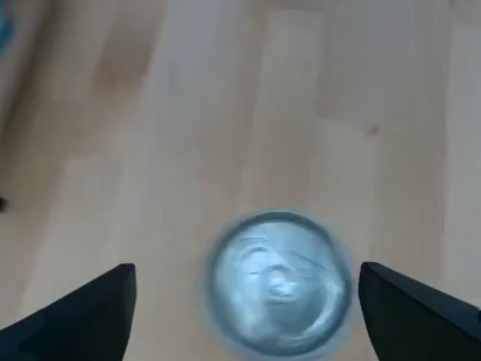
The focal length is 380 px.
Operator: How far should I advance the hand so its fingertips are level with the can near (x=299, y=298) in mm? Reply in plain English.
Robot: The remaining forward travel before the fingers are even with the can near (x=299, y=298) is 107 mm.
Operator: quick check: the can near (x=299, y=298) left or right of the tool tip
Reply in plain English.
Robot: Measured against the claw, the can near (x=299, y=298) lies right.
